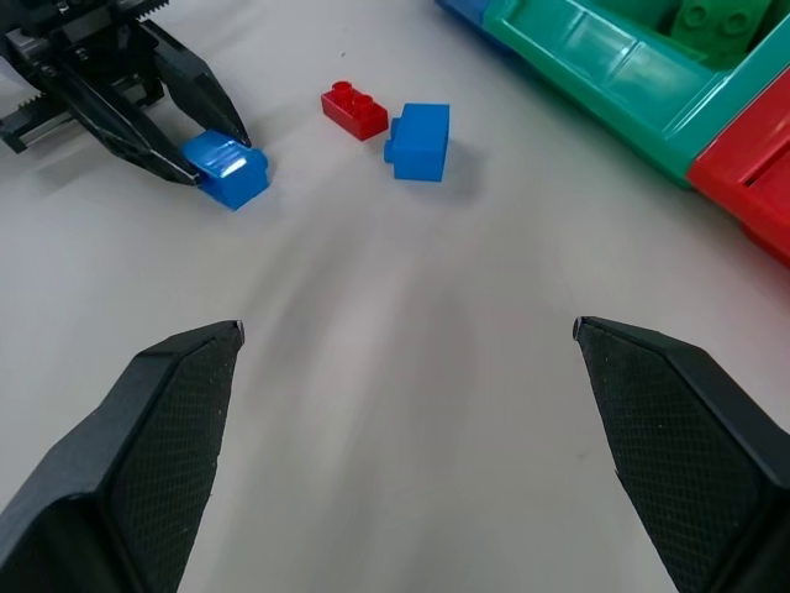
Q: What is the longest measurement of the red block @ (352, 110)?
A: 32 millimetres
